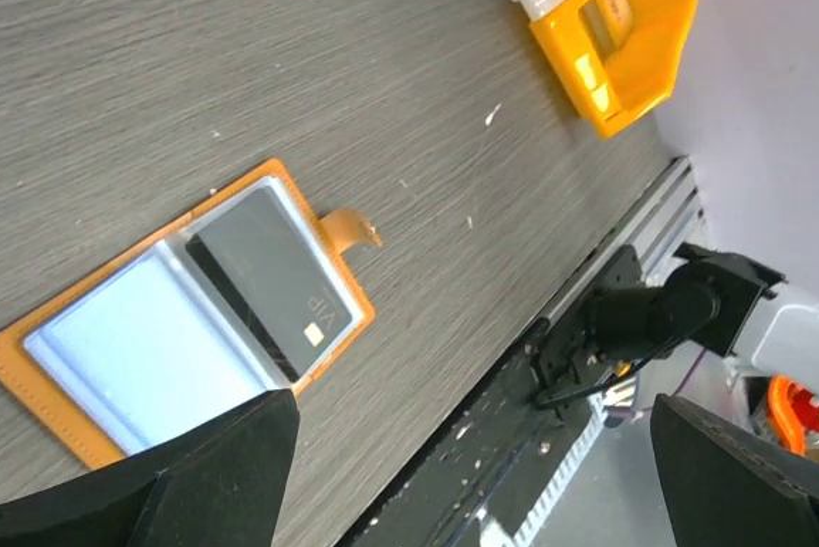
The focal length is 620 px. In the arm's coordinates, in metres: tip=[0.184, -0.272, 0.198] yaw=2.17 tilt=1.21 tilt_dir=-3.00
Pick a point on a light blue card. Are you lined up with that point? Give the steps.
Light blue card: at (136, 355)
Going straight down, the gripper lands at: (160, 401)
Offset right in the picture: about -0.011 m
Offset up in the picture: about 0.019 m
Picture right, in the arm's axes = (cos(yaw), sin(yaw)) = (cos(2.17), sin(2.17)) = (-0.564, 0.826)
Picture up, in the arm's axes = (-sin(yaw), cos(yaw)) = (-0.826, -0.564)
Move = offset right * picture right + offset up * picture up = -0.011 * (-0.564, 0.826) + 0.019 * (-0.826, -0.564) = (-0.009, -0.020) m
Target = tip + move = (0.184, -0.272) + (-0.009, -0.020) = (0.175, -0.292) m
Length of the move = sqrt((-0.009)^2 + (-0.020)^2) = 0.022 m
Lined up (within 0.02 m)? 0.022 >= 0.02, so no
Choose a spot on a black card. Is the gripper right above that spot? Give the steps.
Black card: at (271, 274)
Going straight down, the gripper lands at: (160, 401)
Offset right in the picture: about 0.049 m
Offset up in the picture: about 0.062 m
Picture right, in the arm's axes = (cos(yaw), sin(yaw)) = (cos(2.17), sin(2.17)) = (-0.564, 0.826)
Picture up, in the arm's axes = (-sin(yaw), cos(yaw)) = (-0.826, -0.564)
Move = offset right * picture right + offset up * picture up = 0.049 * (-0.564, 0.826) + 0.062 * (-0.826, -0.564) = (-0.079, 0.006) m
Target = tip + move = (0.184, -0.272) + (-0.079, 0.006) = (0.105, -0.266) m
Length of the move = sqrt((-0.079)^2 + 0.006^2) = 0.079 m
Lined up (within 0.02 m)? 0.079 >= 0.02, so no
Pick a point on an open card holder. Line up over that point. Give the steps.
Open card holder: at (23, 374)
Going straight down, the gripper lands at: (160, 401)
Offset right in the picture: about -0.049 m
Offset up in the picture: about 0.009 m
Picture right, in the arm's axes = (cos(yaw), sin(yaw)) = (cos(2.17), sin(2.17)) = (-0.564, 0.826)
Picture up, in the arm's axes = (-sin(yaw), cos(yaw)) = (-0.826, -0.564)
Move = offset right * picture right + offset up * picture up = -0.049 * (-0.564, 0.826) + 0.009 * (-0.826, -0.564) = (0.020, -0.046) m
Target = tip + move = (0.184, -0.272) + (0.020, -0.046) = (0.204, -0.318) m
Length of the move = sqrt(0.020^2 + (-0.046)^2) = 0.050 m
Lined up to begin with (within 0.02 m)? 0.050 >= 0.02, so no
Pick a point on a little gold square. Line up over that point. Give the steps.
Little gold square: at (311, 334)
Going straight down, the gripper lands at: (160, 401)
Offset right in the picture: about 0.075 m
Offset up in the picture: about 0.035 m
Picture right, in the arm's axes = (cos(yaw), sin(yaw)) = (cos(2.17), sin(2.17)) = (-0.564, 0.826)
Picture up, in the arm's axes = (-sin(yaw), cos(yaw)) = (-0.826, -0.564)
Move = offset right * picture right + offset up * picture up = 0.075 * (-0.564, 0.826) + 0.035 * (-0.826, -0.564) = (-0.071, 0.042) m
Target = tip + move = (0.184, -0.272) + (-0.071, 0.042) = (0.113, -0.230) m
Length of the move = sqrt((-0.071)^2 + 0.042^2) = 0.082 m
Lined up to begin with (within 0.02 m)? 0.082 >= 0.02, so no
